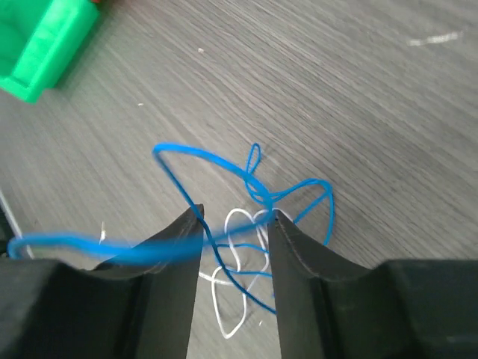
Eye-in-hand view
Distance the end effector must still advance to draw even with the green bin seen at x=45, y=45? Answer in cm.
It's 18.3 centimetres.
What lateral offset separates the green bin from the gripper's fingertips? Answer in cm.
Looks like 17.8 centimetres left.
